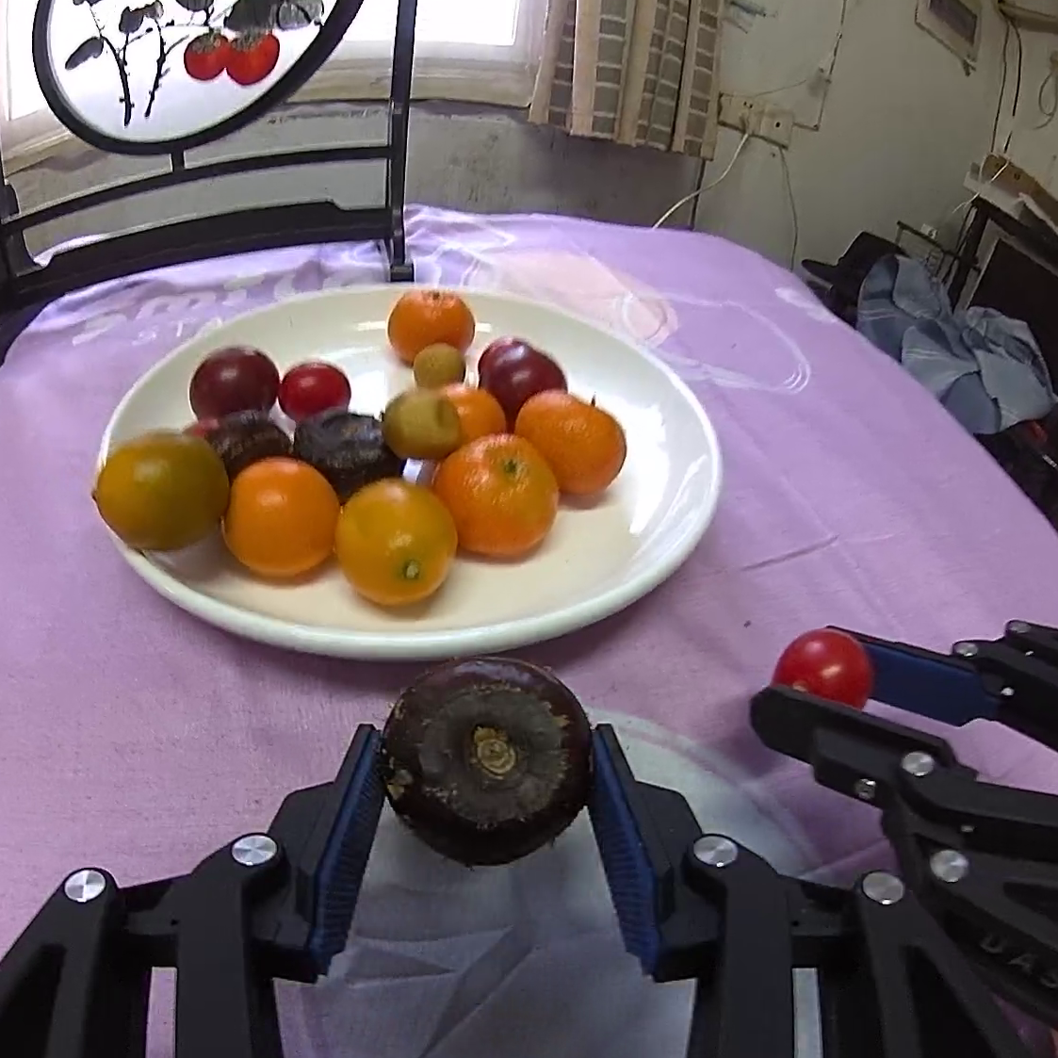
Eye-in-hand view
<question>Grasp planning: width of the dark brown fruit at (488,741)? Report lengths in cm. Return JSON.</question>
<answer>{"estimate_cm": 4.0}</answer>
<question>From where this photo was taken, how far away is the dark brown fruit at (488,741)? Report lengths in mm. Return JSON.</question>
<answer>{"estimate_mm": 108}</answer>
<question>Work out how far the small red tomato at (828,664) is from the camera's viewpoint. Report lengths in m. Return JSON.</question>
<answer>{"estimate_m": 0.125}</answer>
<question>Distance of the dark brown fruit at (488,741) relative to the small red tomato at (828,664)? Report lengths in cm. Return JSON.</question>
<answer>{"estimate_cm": 8.7}</answer>
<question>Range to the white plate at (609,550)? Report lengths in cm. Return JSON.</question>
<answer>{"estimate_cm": 20.8}</answer>
